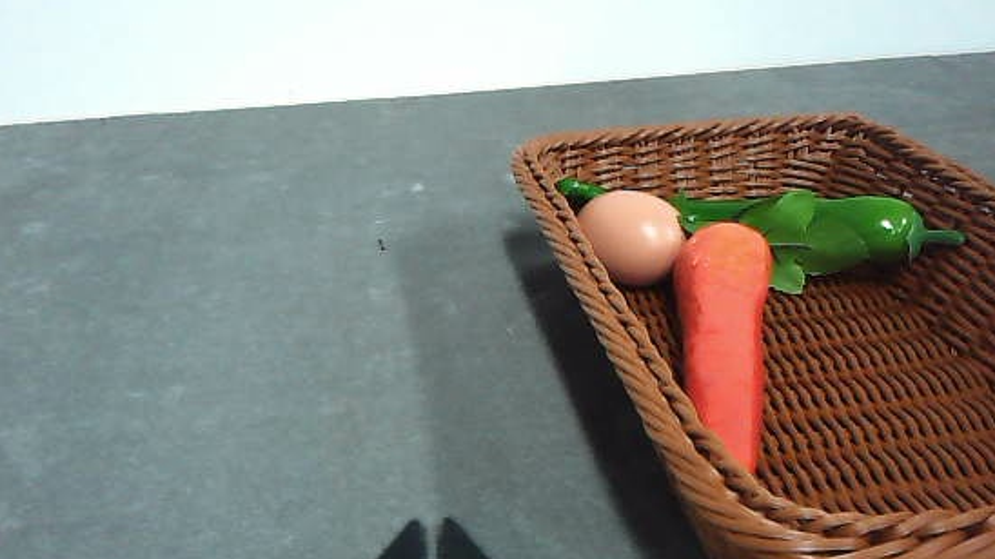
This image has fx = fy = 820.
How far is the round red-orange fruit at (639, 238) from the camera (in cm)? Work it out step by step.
Actual size ≈ 5.0 cm
Edge pixels: (612, 191), (663, 279)
Size in pixels = √((663 - 612)² + (279 - 191)²) = 102 px
Depth = focal length · actual size / size in pixels = 820 · 5.0 / 102 = 40.2 cm
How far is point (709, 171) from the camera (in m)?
0.453
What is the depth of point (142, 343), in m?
0.393
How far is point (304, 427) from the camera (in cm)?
33.5
